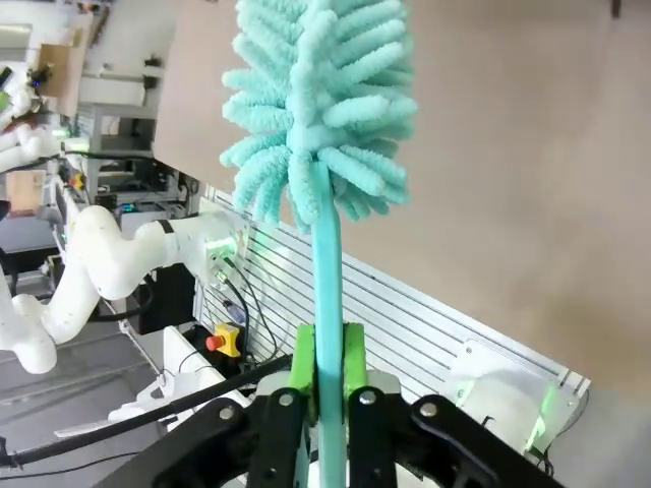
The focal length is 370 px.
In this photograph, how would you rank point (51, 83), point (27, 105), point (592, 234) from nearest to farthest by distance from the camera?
1. point (592, 234)
2. point (27, 105)
3. point (51, 83)

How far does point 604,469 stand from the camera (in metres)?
0.86

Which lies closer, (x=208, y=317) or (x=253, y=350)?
(x=253, y=350)

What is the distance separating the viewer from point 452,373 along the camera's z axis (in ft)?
2.00

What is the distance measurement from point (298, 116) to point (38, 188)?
10.429ft

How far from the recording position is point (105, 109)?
1781 mm

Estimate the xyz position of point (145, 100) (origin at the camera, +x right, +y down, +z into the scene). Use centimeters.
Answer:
(-152.0, -127.2, 268.2)

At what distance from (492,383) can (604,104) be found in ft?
1.45

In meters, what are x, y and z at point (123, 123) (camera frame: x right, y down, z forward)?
(-1.545, -0.970, 2.408)

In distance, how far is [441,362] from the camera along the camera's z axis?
24.68 inches

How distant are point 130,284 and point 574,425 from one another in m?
1.40

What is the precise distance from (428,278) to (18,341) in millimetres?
896

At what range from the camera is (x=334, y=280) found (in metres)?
0.12

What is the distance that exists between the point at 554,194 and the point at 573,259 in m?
0.08

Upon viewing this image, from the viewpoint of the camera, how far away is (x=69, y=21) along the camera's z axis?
3.66m

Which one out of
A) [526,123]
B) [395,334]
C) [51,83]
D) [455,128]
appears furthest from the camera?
[51,83]

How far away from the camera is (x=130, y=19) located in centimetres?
290.0

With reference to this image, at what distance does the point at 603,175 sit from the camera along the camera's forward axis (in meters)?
0.32

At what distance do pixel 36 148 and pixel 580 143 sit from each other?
2.28 metres

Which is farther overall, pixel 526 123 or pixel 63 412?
pixel 63 412

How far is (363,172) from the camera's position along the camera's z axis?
108 millimetres

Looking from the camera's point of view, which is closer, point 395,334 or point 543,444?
point 543,444

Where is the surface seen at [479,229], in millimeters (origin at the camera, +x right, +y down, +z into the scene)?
(192, -26, 430)
